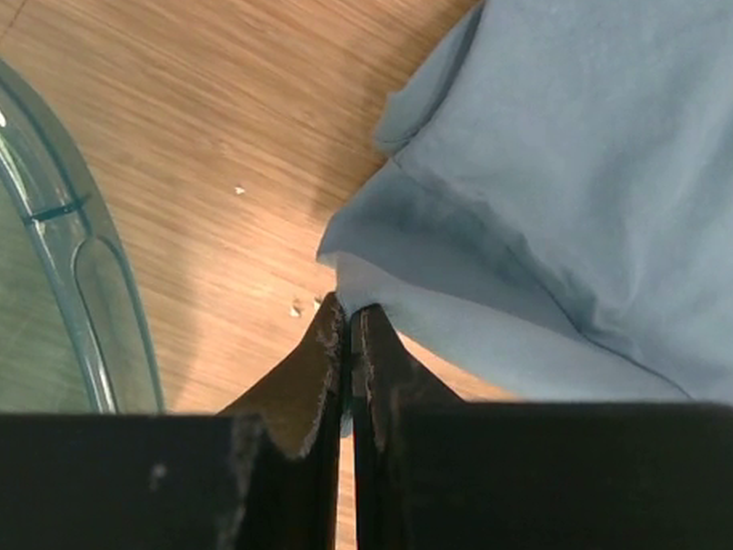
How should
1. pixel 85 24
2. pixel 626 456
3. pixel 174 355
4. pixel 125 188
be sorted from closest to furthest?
1. pixel 626 456
2. pixel 85 24
3. pixel 125 188
4. pixel 174 355

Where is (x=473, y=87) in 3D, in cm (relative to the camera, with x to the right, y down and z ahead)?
(4.1, -7.2, 23.7)

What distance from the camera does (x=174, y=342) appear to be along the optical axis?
28.3 centimetres

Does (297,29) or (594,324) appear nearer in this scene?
(297,29)

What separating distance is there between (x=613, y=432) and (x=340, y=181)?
241 mm

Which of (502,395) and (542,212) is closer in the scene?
(542,212)

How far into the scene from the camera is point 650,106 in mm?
258

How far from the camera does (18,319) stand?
26.7 cm

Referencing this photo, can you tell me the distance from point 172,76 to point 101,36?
29 millimetres

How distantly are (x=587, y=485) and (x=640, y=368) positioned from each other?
0.997 ft

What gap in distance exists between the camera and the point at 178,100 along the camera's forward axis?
24.7cm

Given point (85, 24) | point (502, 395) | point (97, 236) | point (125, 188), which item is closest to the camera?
point (97, 236)

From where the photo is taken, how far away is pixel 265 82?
250mm

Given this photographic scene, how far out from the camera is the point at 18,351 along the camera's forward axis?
0.890 ft

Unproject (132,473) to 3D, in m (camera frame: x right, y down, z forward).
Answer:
(-0.012, 0.010, 0.033)

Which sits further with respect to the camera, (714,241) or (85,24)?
(714,241)

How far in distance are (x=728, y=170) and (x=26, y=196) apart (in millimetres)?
283

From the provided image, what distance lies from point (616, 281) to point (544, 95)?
0.093m

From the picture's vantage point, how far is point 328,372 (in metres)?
0.100

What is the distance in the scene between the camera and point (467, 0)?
251 mm

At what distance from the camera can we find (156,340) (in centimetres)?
28.1

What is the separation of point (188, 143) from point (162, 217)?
33 mm

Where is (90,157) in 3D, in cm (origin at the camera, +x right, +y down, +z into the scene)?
(-11.1, -4.7, 24.9)
